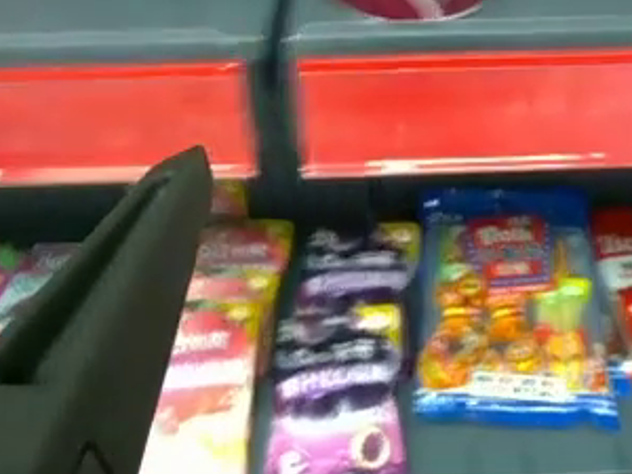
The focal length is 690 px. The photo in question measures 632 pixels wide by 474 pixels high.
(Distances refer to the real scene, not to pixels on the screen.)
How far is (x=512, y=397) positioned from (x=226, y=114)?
0.377 m

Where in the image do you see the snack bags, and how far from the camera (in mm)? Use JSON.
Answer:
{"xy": [494, 321], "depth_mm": 565}

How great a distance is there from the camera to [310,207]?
69.4 centimetres

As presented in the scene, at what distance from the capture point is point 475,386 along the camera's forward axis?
0.534m

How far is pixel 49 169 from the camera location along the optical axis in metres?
0.255

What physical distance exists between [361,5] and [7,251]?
59.7cm

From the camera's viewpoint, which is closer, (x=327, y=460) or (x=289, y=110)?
(x=289, y=110)

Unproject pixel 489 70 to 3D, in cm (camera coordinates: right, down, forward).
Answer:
(5.5, -5.3, 21.3)

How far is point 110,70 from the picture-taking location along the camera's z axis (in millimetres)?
237

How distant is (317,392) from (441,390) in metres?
0.100

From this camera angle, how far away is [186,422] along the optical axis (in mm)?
565

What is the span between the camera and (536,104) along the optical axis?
0.215m

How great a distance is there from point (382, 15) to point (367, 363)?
395 millimetres

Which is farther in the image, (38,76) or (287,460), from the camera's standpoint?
(287,460)

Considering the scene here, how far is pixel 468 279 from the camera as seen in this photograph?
592 mm

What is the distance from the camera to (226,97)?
234 mm

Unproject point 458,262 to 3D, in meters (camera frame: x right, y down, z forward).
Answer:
(0.127, 0.023, 0.604)

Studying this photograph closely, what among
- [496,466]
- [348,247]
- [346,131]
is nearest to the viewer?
[346,131]
